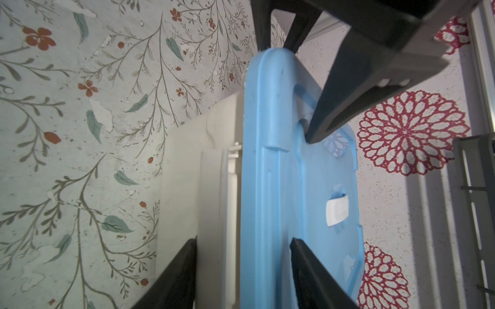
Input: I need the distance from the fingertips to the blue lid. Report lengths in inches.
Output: Approx. 2.4 inches
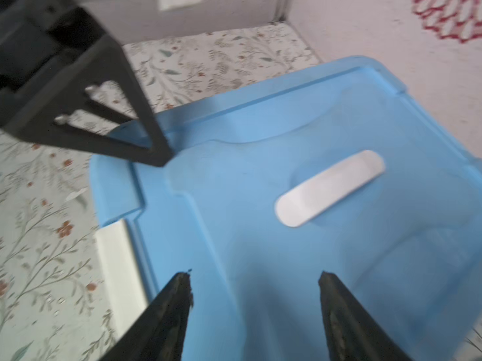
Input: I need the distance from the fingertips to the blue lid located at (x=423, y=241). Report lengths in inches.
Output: Approx. 5.9 inches
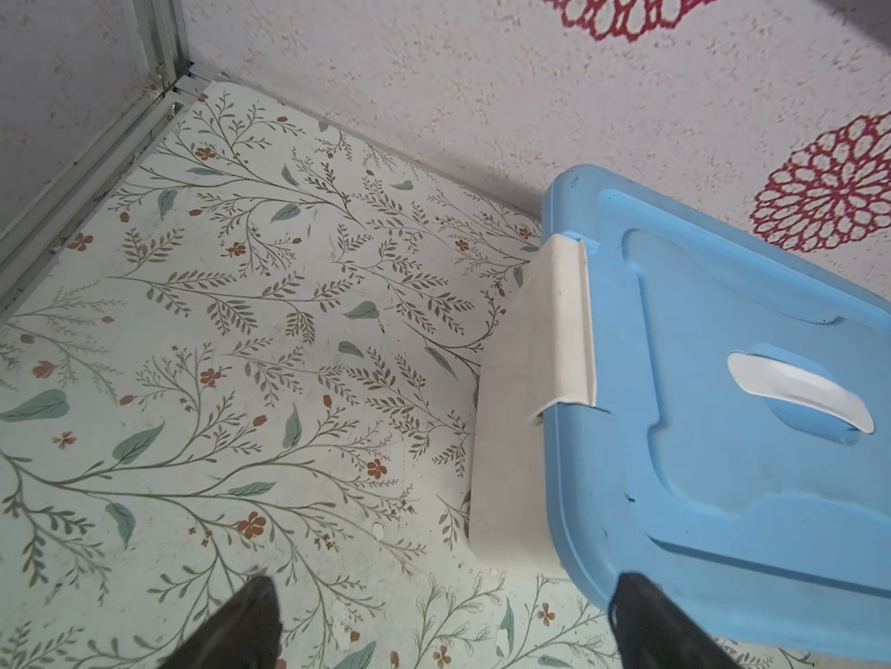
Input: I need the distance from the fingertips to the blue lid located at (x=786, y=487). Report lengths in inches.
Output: Approx. 7.8 inches
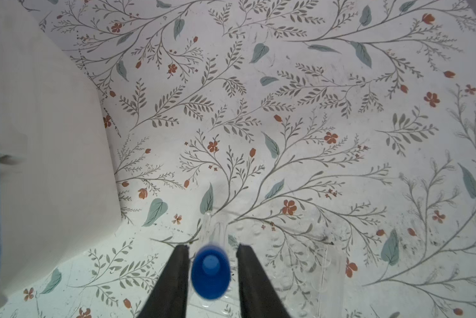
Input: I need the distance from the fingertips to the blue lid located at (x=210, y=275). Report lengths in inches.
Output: Approx. 0.6 inches
